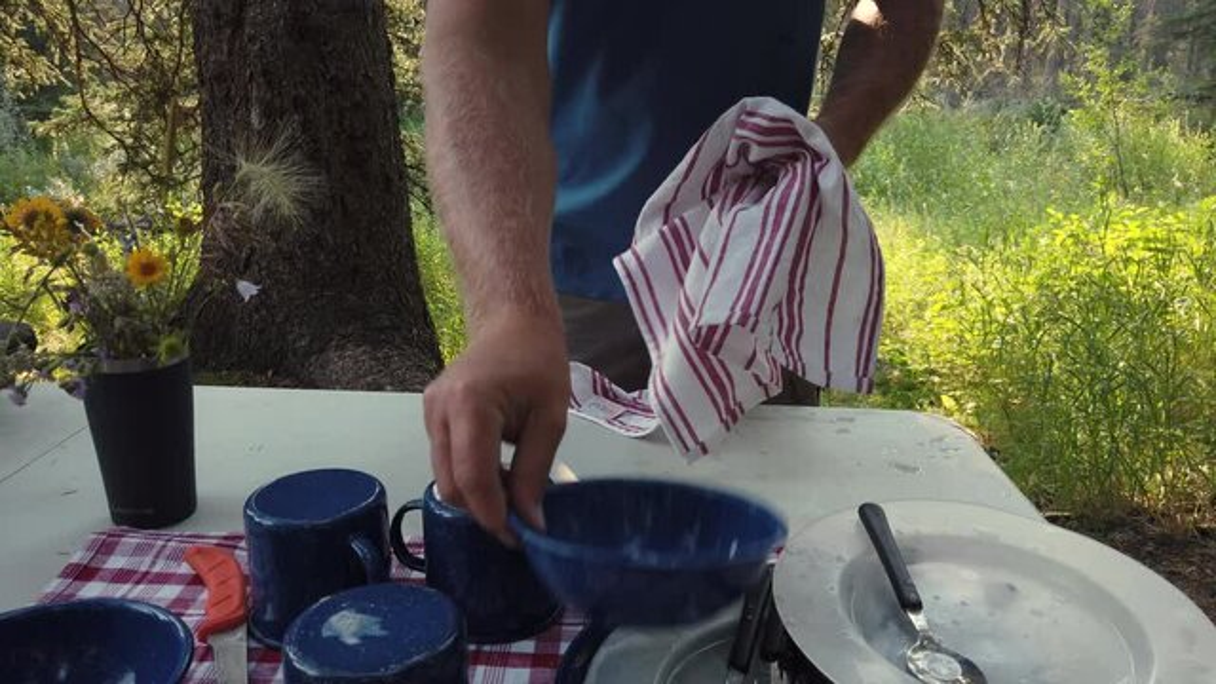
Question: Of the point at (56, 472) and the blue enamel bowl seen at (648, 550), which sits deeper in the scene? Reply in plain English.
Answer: The point at (56, 472), by depth.

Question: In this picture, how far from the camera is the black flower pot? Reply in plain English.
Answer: Approximately 3.8 feet.

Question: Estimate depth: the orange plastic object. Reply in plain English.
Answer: The camera is 3.4 feet from the orange plastic object.

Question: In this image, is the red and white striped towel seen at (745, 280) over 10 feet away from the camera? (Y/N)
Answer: N

